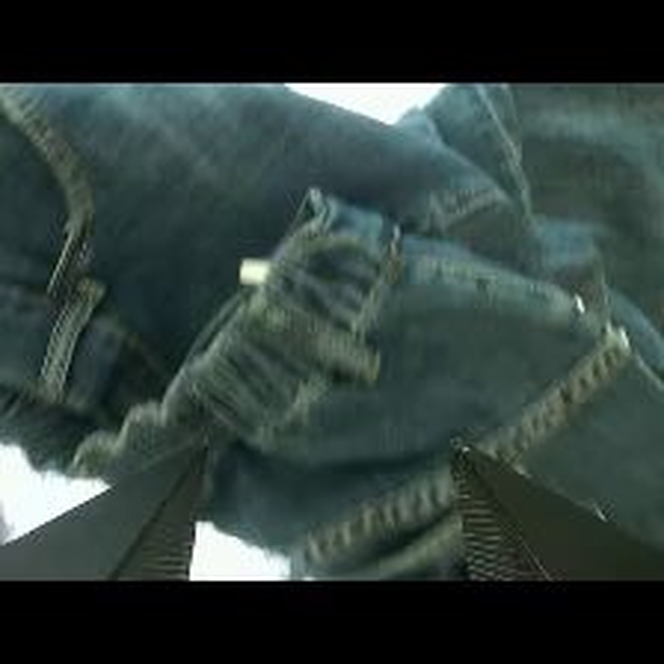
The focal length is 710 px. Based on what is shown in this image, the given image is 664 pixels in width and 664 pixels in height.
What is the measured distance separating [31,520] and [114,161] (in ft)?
0.54

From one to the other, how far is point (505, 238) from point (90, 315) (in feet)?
0.59

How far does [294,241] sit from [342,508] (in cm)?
10.2

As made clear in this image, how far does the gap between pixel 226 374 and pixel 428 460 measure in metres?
0.08

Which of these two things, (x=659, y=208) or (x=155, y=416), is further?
(x=659, y=208)

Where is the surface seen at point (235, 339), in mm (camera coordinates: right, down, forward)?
(-28, -2, 266)

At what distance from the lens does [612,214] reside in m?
0.42

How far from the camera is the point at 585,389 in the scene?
261mm

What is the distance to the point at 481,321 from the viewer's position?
26.2 cm

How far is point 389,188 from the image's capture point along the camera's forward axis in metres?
0.29

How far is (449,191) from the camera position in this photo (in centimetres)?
28.9

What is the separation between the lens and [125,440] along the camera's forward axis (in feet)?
0.93

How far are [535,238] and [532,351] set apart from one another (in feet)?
0.19

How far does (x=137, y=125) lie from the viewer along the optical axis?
12.27 inches

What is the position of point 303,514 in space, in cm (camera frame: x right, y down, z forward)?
(-0.2, 6.6, 27.4)

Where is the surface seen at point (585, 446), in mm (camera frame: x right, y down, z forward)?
(102, 38, 263)

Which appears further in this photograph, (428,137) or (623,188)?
(623,188)

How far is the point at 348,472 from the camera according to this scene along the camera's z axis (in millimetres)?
268

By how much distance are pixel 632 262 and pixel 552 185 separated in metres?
0.07

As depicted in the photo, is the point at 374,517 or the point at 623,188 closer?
the point at 374,517

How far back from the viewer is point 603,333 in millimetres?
263
